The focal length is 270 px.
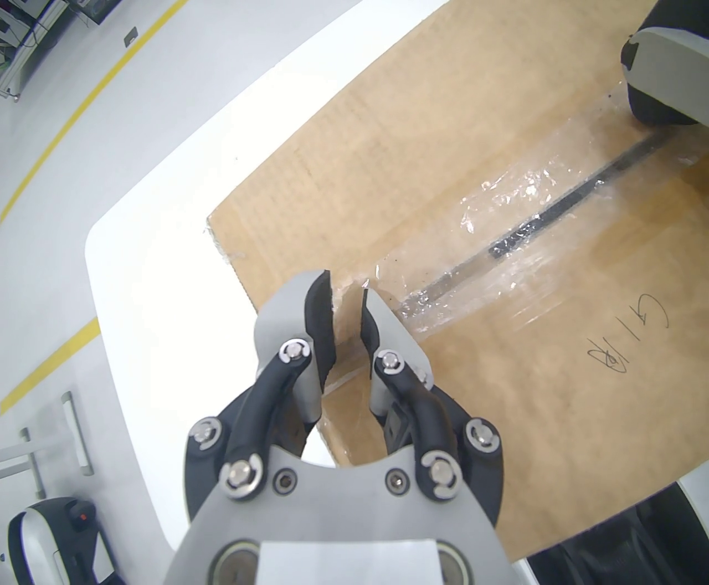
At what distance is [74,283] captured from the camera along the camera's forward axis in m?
1.44

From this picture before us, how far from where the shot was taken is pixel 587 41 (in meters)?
0.10

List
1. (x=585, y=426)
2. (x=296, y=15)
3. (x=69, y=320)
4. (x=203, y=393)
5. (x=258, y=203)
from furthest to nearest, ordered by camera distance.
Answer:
(x=69, y=320), (x=296, y=15), (x=203, y=393), (x=258, y=203), (x=585, y=426)

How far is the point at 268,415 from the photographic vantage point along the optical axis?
0.219 feet

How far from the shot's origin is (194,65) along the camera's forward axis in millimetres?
1236

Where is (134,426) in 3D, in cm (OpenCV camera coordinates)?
(-33.6, 21.0, 40.0)

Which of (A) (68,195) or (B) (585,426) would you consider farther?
(A) (68,195)

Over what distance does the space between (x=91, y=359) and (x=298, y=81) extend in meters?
1.79

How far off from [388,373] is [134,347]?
48.5 centimetres

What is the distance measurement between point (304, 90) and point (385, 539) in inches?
17.03

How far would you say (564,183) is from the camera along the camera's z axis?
10.8 centimetres

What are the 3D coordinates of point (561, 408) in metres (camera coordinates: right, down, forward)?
(0.090, 0.047, 0.105)

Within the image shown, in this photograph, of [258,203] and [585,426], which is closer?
[585,426]

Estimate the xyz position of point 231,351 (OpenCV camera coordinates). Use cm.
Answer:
(-15.4, 7.6, 35.2)

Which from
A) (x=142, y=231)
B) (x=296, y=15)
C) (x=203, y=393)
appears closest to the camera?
(x=203, y=393)

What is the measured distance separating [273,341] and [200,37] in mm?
1893

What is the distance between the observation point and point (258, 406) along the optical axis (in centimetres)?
6.7

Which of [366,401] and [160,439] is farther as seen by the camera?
[160,439]

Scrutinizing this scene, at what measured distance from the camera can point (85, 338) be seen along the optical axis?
1.39m

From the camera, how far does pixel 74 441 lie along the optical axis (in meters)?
1.37

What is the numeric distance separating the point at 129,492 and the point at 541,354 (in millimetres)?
1912

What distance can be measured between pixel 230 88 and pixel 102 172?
3.071 feet

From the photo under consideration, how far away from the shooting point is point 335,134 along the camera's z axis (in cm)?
14.2
